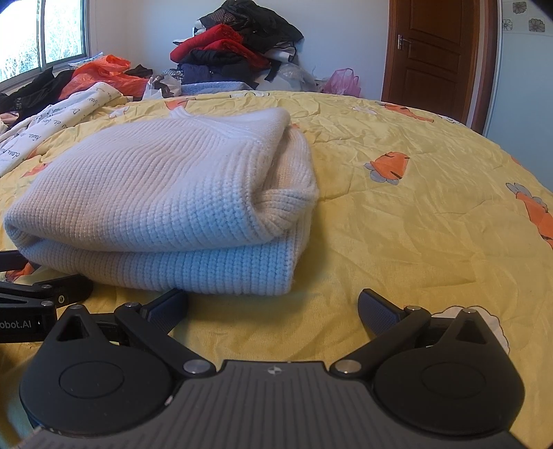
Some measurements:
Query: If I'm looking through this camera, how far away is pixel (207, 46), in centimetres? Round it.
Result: 134 cm.
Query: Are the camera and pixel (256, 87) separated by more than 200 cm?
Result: Nope
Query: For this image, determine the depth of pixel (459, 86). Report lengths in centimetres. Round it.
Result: 161 cm.
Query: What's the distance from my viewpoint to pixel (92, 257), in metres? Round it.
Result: 0.13 m from the camera.
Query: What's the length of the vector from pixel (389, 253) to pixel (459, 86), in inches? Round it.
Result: Roughly 100 in in a straight line.
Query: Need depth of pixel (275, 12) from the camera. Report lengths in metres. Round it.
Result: I'd estimate 1.58 m.
